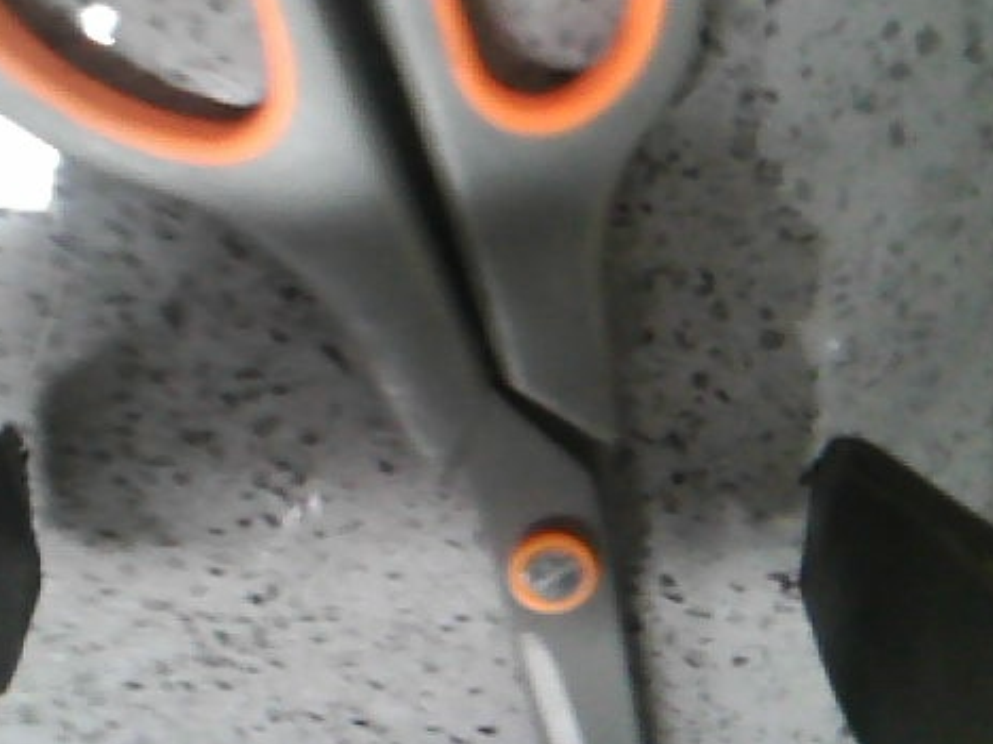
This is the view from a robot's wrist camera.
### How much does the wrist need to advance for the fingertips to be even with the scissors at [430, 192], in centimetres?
The scissors at [430, 192]: 0.7 centimetres.

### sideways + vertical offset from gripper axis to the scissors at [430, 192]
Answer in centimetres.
The gripper should go 0.1 centimetres left and 3.5 centimetres up.

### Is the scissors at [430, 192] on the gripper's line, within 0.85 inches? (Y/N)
N.

